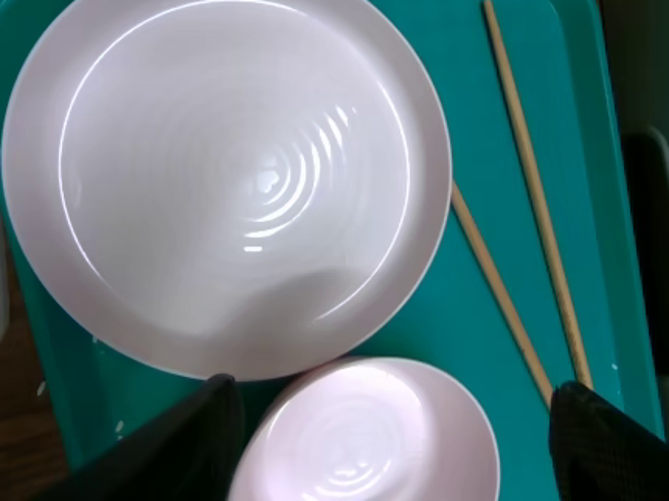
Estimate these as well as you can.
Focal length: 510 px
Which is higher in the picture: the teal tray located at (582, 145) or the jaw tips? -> The teal tray located at (582, 145).
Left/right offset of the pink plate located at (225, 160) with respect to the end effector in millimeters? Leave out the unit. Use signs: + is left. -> 79
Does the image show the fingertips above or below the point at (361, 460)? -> Above.
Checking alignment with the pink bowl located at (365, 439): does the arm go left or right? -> left
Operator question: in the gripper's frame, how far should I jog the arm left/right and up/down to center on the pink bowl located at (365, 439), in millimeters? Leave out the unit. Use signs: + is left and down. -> [16, 138]
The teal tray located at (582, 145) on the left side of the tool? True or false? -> False.
